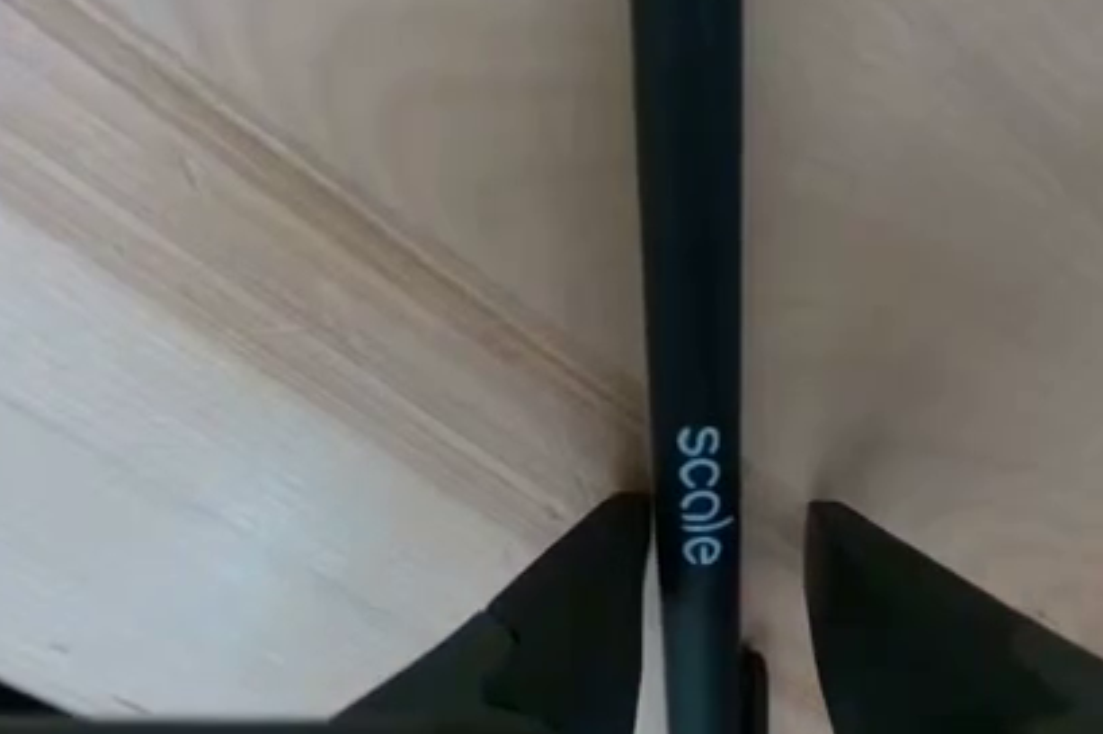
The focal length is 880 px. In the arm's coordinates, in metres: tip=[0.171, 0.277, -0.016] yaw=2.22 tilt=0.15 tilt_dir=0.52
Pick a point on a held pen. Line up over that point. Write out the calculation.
Held pen: pixel (686, 217)
Where the gripper would land: (732, 527)
Error right in the picture ~ -0.007 m
Error up in the picture ~ 0.043 m
Picture right, in the arm's axes = (cos(yaw), sin(yaw)) = (cos(2.22), sin(2.22)) = (-0.605, 0.797)
Picture up, in the arm's axes = (-sin(yaw), cos(yaw)) = (-0.797, -0.605)
Move = error right * picture right + error up * picture up = -0.007 * (-0.605, 0.797) + 0.043 * (-0.797, -0.605) = (-0.030, -0.032) m
New position = tip + move = (0.171, 0.277) + (-0.030, -0.032) = (0.141, 0.245) m
Distance to move = sqrt((-0.030)**2 + (-0.032)**2) = 0.044 m
Lined up already (within 0.02 m)? 0.044 >= 0.02, so no
